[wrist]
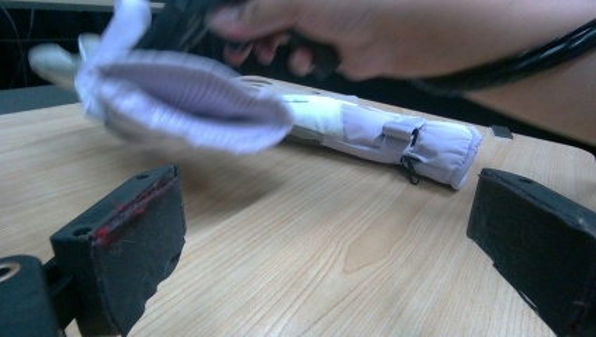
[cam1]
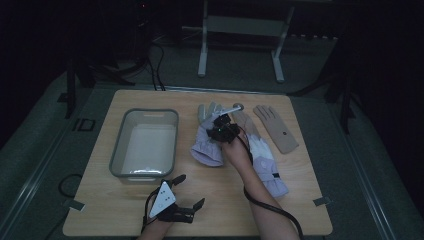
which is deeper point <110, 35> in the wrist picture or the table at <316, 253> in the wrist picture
point <110, 35> in the wrist picture
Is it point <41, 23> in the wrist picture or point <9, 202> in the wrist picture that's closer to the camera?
point <9, 202> in the wrist picture
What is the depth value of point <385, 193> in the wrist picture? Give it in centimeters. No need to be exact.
26
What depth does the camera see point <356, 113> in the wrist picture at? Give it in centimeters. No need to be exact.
31
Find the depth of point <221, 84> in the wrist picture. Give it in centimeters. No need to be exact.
18
